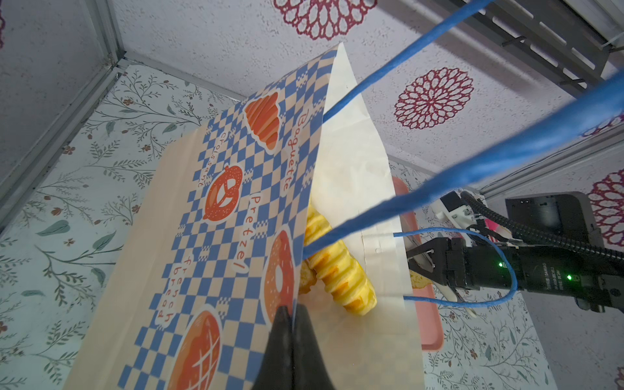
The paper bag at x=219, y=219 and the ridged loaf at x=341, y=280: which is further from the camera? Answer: The ridged loaf lies farther out.
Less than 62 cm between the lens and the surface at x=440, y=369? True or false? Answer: true
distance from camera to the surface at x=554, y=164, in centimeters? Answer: I'd estimate 65.9 cm.
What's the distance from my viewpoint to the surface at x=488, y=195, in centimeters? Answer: About 80.8 cm.
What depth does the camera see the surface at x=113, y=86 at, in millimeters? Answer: 433 mm, roughly.
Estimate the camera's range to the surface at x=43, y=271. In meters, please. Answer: 0.287 m.
